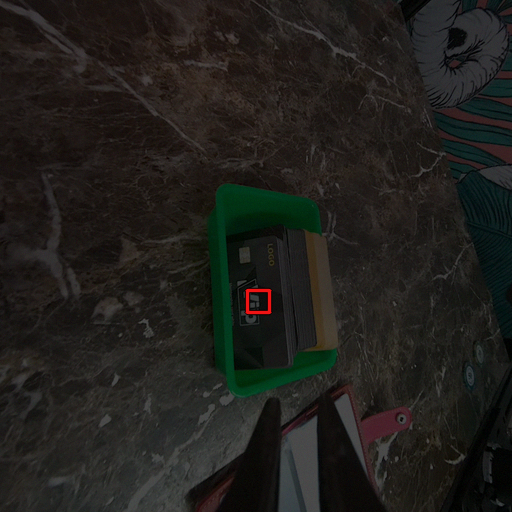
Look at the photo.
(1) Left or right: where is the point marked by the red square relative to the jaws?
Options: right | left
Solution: left
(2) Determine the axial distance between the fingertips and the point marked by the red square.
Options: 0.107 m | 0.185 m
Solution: 0.107 m
